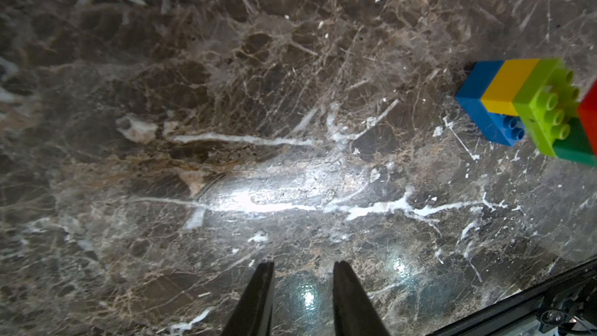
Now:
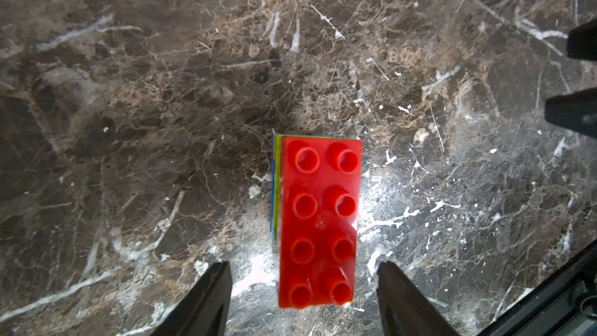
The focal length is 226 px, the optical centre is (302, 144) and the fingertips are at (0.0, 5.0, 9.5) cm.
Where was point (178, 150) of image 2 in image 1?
[414, 60]
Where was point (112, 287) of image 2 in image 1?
[306, 157]
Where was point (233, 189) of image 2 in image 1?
[427, 121]
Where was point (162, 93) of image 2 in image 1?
out of view
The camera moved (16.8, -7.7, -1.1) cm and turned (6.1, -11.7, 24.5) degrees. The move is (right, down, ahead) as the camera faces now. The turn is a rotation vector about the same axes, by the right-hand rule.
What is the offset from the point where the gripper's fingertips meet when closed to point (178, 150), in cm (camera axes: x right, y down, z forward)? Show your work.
Match in image 1: (414, 60)
Lens distortion: small
Without the rotation = (414, 60) rotated by (-6.1, 11.7, -24.5) degrees = (425, 27)
Shift in x = 425 − 178 = 247 px
Pixels from centre = 425 − 302 = 123 px
Depth = (focal length × move right − pixels from centre × move ahead) / shift = (226 × 16.8 − 123 × (-1.1)) / 247 = (3796.8 − (-135.3)) / 247 = 3932.1 / 247 = 15.9 cm
Right of the camera = (x − centre x) × depth / focal length = (178 − 302) × 15.9 / 226 = -8.7 cm
Down from the camera = (y − centre y) × depth / focal length = (150 − 144) × 15.9 / 226 = 0.4 cm
From the fingertips = (right, down, depth) − fingertips = (-8.7, 0.4, 15.9) − (0.0, 5.0, 9.5) = (-8.7, -4.6, 6.4) cm
Between the fingers? no
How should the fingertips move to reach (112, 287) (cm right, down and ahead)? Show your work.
Match in image 1: (306, 157)
Lens distortion: small
Without the rotation = (306, 157) rotated by (-6.1, 11.7, -24.5) degrees = (362, 168)
Shift in x = 362 − 112 = 250 px
Pixels from centre = 362 − 302 = 60 px
Depth = (focal length × move right − pixels from centre × move ahead) / shift = (226 × 16.8 − 60 × (-1.1)) / 250 = (3796.8 − (-66)) / 250 = 3862.8 / 250 = 15.5 cm
Right of the camera ≈ -13.1 cm
Down from the camera ≈ 9.2 cm
From the fingertips = (right, down, depth) − fingertips = (-13.1, 9.2, 15.5) − (0.0, 5.0, 9.5) = (-13.1, 4.2, 6.0) cm
Between the fingers? no
